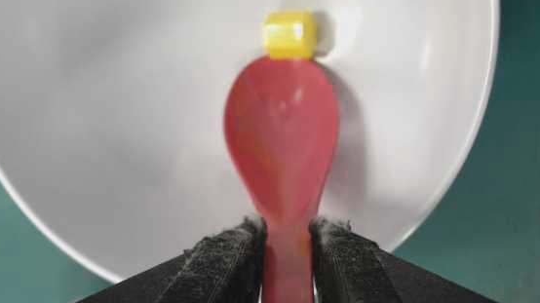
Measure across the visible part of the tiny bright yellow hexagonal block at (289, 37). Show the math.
Physical span ≈ 1.6 cm
Edge pixels: (289, 11), (289, 59)
Span in the image = 59 - 11 = 48 px
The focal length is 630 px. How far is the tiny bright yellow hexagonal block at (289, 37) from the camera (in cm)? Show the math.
Distance from the camera = focal length × physical span / span in the image = 630 × 1.6 / 48 = 21.0 cm
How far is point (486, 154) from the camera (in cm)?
22.2
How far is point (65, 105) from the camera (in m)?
0.207
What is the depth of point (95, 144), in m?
0.211
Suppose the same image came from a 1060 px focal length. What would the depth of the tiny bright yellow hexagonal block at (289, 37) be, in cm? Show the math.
Distance from the camera = focal length × physical span / span in the image = 1060 × 1.6 / 48 = 35.3 cm
